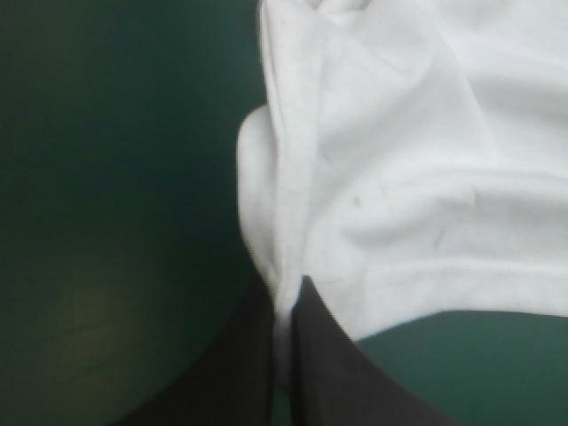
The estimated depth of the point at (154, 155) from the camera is 212 millimetres.
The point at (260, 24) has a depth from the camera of 215 millimetres.
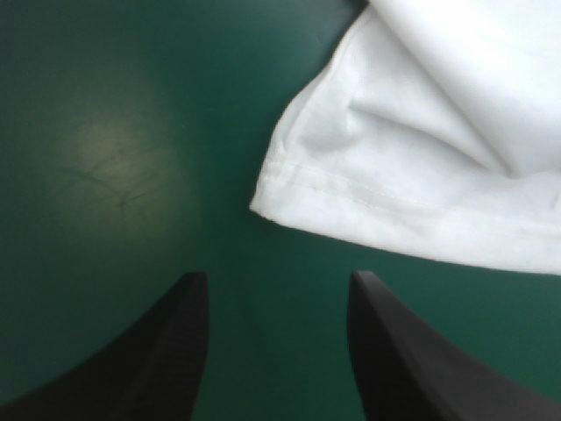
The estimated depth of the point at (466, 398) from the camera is 64 millimetres.
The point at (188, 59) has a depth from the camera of 157 millimetres.
